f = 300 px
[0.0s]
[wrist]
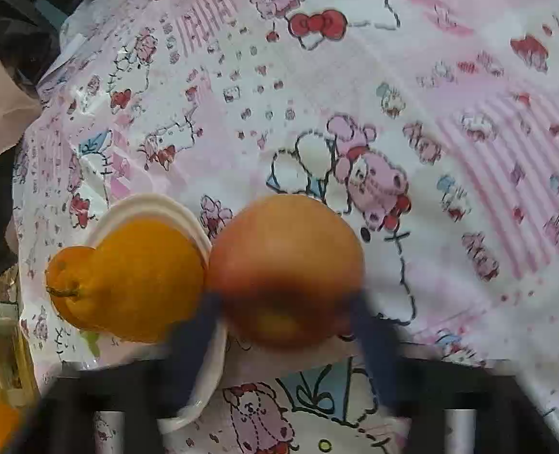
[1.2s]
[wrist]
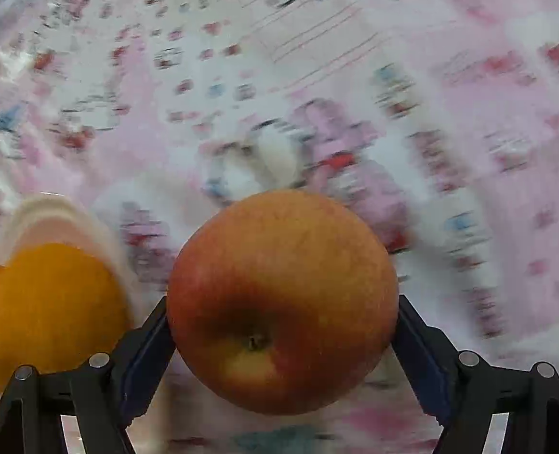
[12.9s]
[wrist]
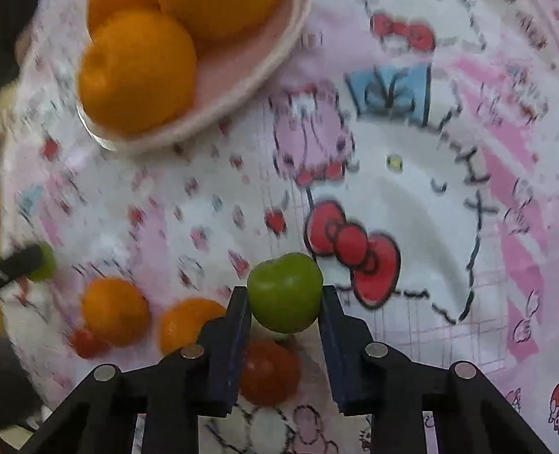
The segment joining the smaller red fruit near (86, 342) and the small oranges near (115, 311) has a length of 5 centimeters.
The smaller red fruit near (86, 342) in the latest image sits 16 centimeters from the camera.
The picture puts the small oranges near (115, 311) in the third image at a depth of 15 centimeters.
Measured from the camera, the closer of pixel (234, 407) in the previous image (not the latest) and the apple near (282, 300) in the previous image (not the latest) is the apple near (282, 300) in the previous image (not the latest).
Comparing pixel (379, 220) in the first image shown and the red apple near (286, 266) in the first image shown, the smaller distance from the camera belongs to the red apple near (286, 266) in the first image shown.
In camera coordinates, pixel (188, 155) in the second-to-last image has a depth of 15 centimeters.
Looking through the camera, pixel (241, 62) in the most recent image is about 17 centimeters away.
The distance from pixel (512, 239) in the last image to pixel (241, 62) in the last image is 19 centimeters.
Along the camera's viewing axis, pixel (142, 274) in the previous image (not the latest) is 14 centimeters out.
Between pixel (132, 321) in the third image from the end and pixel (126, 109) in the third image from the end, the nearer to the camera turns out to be pixel (132, 321) in the third image from the end.
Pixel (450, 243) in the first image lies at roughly 14 centimeters from the camera.
